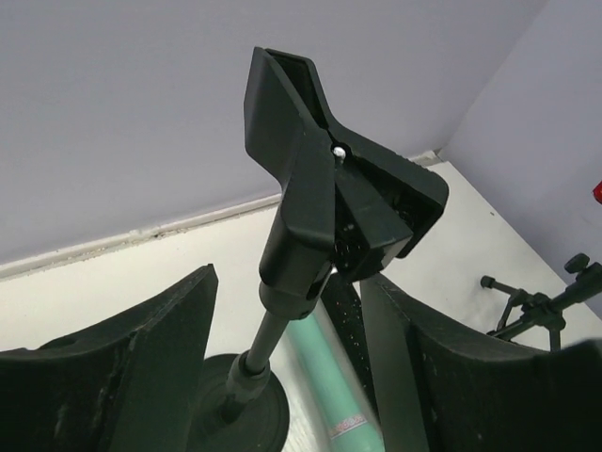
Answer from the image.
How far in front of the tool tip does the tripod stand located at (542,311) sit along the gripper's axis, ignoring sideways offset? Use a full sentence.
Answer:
The tripod stand located at (542,311) lies ahead of the gripper tips, along the gripper axis, by 10 cm.
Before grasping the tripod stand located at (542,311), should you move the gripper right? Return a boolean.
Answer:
true
